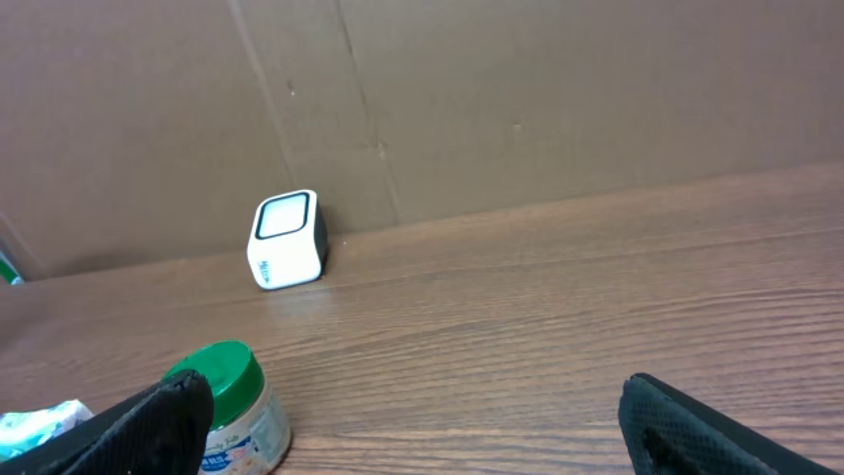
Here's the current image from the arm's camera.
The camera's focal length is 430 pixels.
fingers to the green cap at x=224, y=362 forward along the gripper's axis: 15.8 centimetres.
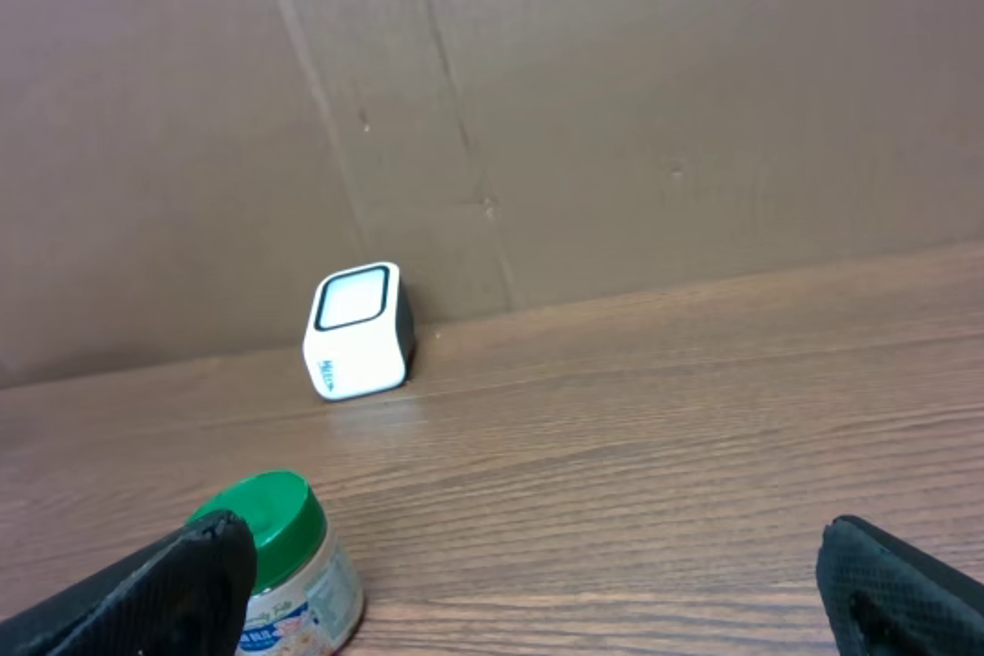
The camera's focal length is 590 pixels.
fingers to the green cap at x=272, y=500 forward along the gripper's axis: 15.8 centimetres.
